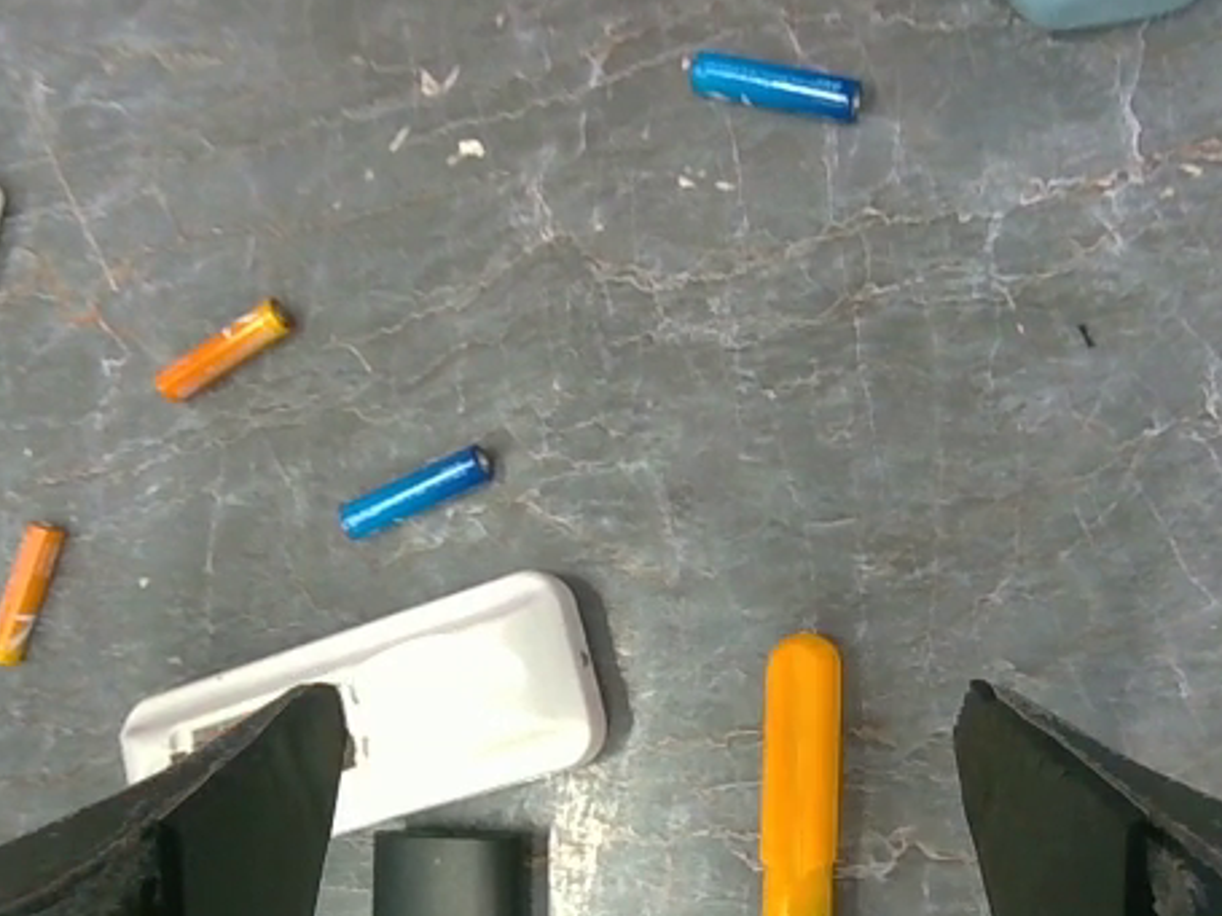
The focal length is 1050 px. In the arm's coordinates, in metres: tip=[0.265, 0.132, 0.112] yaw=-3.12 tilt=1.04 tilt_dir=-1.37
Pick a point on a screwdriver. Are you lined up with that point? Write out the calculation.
Screwdriver: pixel (799, 721)
Where the gripper would land, going straight down: (769, 712)
Offset right in the image ≈ 0.007 m
Offset up in the image ≈ -0.001 m
Image right, in the arm's axes = (cos(yaw), sin(yaw)) = (cos(-3.12), sin(-3.12)) = (-1.000, -0.022)
Image up, in the arm's axes = (-sin(yaw), cos(yaw)) = (0.022, -1.000)
Move = offset right × image right + offset up × image up = 0.007 × (-1.000, -0.022) + (-0.001) × (0.022, -1.000) = (-0.007, 0.001) m
Target = tip + move = (0.265, 0.132) + (-0.007, 0.001) = (0.258, 0.133) m
Length of the move = √((-0.007)² + 0.001²) = 0.007 m
Lined up (within 0.02 m)? 0.007 < 0.02, so yes
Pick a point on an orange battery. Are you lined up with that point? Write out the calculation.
Orange battery: pixel (36, 560)
Where the gripper would land, going straight down: (769, 712)
Offset right in the image ≈ -0.218 m
Offset up in the image ≈ 0.047 m
Image right, in the arm's axes = (cos(yaw), sin(yaw)) = (cos(-3.12), sin(-3.12)) = (-1.000, -0.022)
Image up, in the arm's axes = (-sin(yaw), cos(yaw)) = (0.022, -1.000)
Move = offset right × image right + offset up × image up = -0.218 × (-1.000, -0.022) + 0.047 × (0.022, -1.000) = (0.219, -0.042) m
Target = tip + move = (0.265, 0.132) + (0.219, -0.042) = (0.484, 0.090) m
Length of the move = √(0.219² + (-0.042)²) = 0.223 m
Lined up (within 0.02 m)? 0.223 ≥ 0.02, so no
